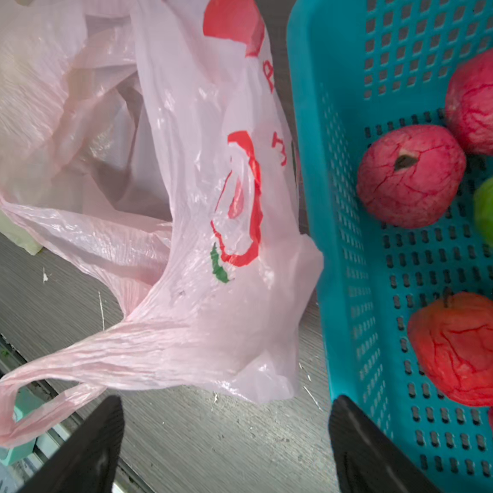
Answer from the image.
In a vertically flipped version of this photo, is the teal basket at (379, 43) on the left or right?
right
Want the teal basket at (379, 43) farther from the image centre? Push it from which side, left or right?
left
